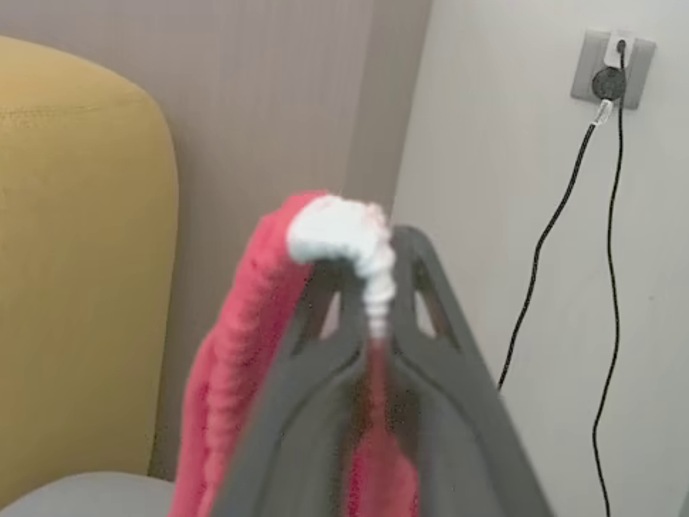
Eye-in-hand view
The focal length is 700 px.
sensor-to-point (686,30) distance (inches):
33
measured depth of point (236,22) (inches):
29
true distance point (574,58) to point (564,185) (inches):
7
